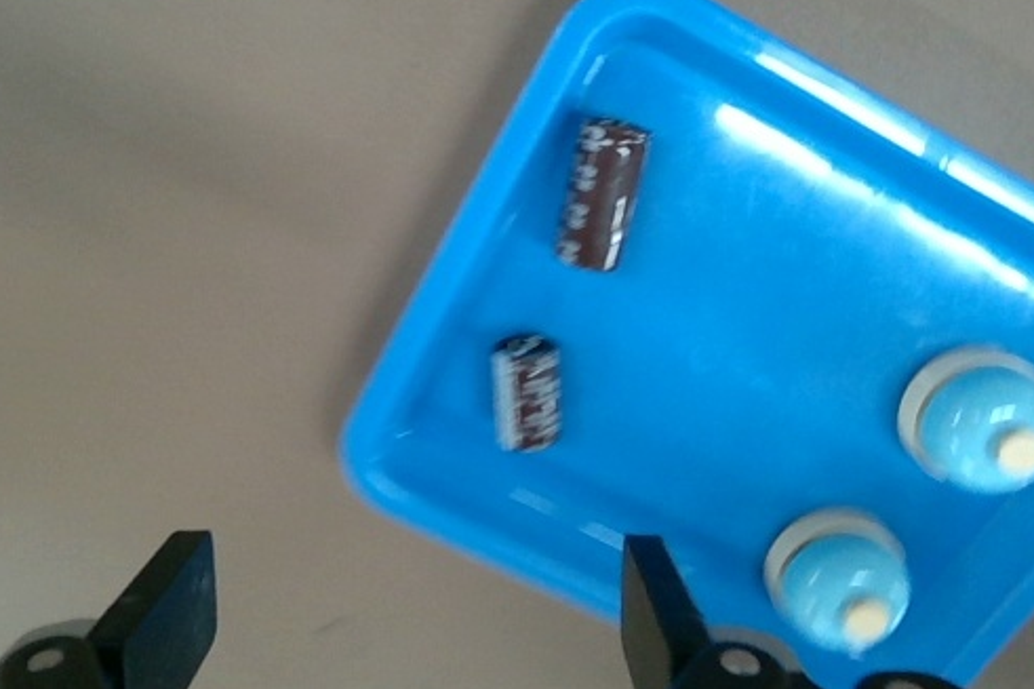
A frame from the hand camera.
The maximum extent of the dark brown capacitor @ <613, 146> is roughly 6 cm.
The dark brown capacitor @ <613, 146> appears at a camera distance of 33 cm.
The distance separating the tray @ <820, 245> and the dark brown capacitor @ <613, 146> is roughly 11 cm.
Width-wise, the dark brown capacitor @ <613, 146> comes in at 3 cm.
